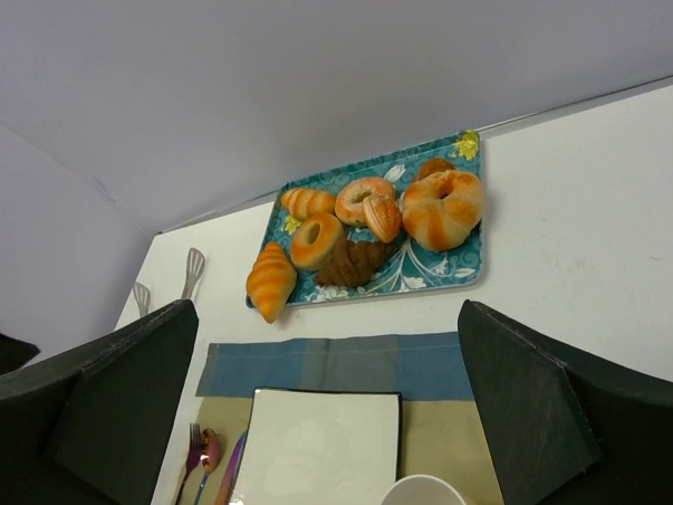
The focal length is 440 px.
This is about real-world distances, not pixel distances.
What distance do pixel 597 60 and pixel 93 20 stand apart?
0.697 m

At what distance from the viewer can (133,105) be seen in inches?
29.08

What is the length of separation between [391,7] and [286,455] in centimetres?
56.2

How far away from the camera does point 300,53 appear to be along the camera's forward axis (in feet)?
2.025

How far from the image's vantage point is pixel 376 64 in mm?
616

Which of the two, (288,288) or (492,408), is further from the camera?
(288,288)

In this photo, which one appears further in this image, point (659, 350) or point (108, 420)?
point (659, 350)

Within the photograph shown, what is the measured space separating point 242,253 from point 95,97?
1.206 ft

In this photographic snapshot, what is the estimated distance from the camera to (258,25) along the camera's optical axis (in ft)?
1.933

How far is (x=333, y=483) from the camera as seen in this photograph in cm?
47.5

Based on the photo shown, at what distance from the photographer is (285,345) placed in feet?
2.051

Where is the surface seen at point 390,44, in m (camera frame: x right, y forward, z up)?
(0.072, 0.588, 0.280)

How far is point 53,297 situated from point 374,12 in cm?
77.6

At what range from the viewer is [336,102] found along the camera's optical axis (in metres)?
0.679

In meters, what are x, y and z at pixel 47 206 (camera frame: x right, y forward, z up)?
(-0.581, 0.858, 0.093)

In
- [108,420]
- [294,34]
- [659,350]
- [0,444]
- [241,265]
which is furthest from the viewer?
[241,265]

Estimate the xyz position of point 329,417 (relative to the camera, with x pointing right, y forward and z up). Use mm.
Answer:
(-8, 518, -193)

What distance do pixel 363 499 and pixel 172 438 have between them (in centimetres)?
33.4

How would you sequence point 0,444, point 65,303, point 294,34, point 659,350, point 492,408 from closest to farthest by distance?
point 0,444
point 492,408
point 659,350
point 294,34
point 65,303

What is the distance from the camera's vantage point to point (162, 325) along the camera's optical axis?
0.396ft

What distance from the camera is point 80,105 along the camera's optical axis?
2.474ft

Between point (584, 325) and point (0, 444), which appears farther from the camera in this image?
point (584, 325)

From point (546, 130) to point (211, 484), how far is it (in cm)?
64.8
